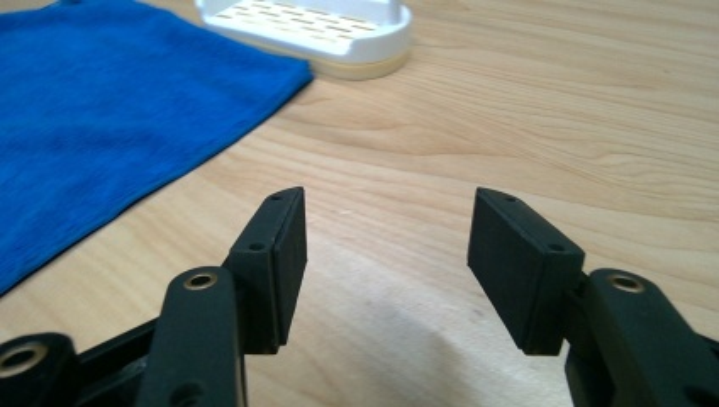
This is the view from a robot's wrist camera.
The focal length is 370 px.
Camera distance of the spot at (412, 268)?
Around 143mm
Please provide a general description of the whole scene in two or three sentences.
Two black gripper jaws are held open above a light wooden surface, with nothing between them. A bright blue cloth lies flat on the left, and a white holder with a slotted surface and a cream-coloured base stands near the top of the view.
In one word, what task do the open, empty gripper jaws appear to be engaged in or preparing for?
Grasping
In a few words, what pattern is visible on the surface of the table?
A light wood grain
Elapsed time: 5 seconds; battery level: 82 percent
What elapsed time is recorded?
The recorded elapsed time is 5 seconds.
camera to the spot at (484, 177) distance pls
Around 173mm
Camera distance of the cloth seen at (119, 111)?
Around 216mm
